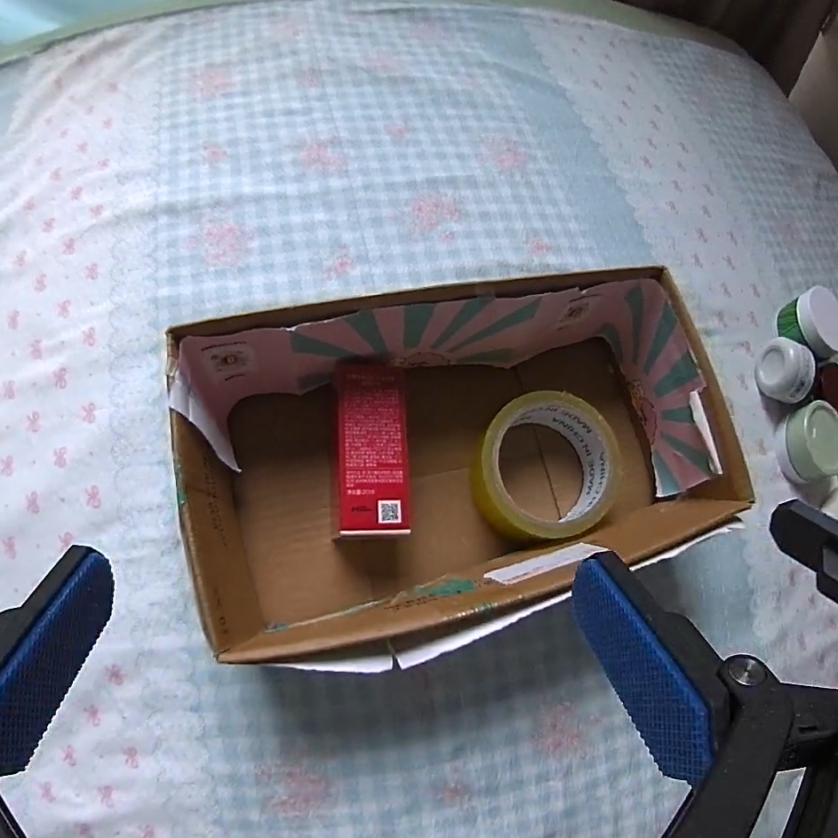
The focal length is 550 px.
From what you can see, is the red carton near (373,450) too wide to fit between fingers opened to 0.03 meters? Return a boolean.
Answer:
True
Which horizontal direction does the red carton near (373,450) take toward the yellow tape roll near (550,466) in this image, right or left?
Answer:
Right
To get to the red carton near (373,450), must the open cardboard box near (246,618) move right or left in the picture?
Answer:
Right
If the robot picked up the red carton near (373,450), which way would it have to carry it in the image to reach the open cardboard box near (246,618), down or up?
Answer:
Down
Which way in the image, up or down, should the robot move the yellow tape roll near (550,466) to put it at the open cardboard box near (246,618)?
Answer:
Down
